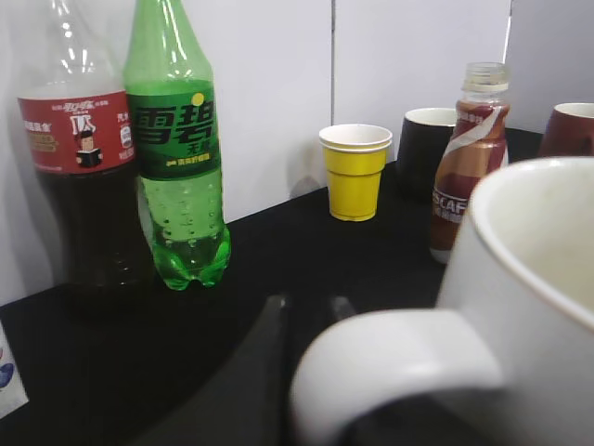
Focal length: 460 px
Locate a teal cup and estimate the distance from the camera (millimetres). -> The camera can't see the teal cup from here.
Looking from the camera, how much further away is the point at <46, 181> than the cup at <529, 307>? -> Roughly 221 mm.
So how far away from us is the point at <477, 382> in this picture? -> Approximately 68 mm.
